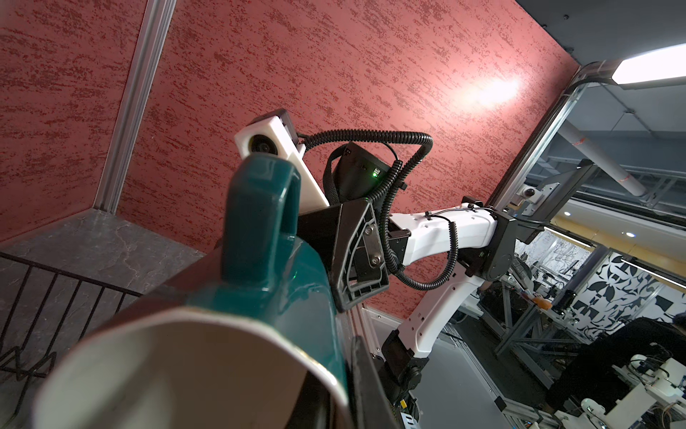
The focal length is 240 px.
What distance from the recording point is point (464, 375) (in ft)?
2.595

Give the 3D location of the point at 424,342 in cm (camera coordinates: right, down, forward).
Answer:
(16.7, 24.0, 47.9)

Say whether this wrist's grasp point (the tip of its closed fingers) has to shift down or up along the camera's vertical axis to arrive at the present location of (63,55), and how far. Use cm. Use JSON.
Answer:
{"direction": "up", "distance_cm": 29.3}

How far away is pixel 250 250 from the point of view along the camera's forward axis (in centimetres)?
6.8

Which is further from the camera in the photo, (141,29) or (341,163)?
(141,29)

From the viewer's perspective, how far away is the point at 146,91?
1.896 feet

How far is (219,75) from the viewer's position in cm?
59.6

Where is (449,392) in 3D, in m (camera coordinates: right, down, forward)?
(0.309, 0.474, 0.681)

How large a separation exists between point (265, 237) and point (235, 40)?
68.6 centimetres

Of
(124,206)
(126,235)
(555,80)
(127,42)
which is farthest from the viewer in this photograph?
(555,80)

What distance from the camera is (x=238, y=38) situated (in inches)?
22.76

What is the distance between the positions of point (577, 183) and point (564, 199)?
0.149ft

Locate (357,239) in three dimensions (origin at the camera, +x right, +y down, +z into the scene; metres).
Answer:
(0.011, 0.016, 0.157)

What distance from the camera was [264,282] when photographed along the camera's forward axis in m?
0.070

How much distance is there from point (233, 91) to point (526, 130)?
2.809 feet

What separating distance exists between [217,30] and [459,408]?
42.69 inches

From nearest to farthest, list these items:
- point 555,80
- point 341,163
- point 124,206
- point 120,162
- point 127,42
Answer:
point 341,163 < point 127,42 < point 120,162 < point 124,206 < point 555,80

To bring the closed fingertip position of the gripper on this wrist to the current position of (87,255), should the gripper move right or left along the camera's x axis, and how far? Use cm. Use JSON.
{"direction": "left", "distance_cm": 49.9}

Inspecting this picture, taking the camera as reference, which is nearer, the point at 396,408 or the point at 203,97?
the point at 396,408

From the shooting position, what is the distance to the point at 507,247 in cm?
41.5

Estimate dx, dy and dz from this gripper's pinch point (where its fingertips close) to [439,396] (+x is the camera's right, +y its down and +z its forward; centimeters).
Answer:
(26.8, 40.8, 55.2)

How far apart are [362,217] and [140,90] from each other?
68.3 cm

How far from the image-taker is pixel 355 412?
0.063 meters

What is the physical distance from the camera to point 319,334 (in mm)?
69

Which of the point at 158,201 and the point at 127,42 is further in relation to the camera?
the point at 158,201

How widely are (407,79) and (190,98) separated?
0.563 m

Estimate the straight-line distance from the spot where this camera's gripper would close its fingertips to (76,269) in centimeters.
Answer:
59.6
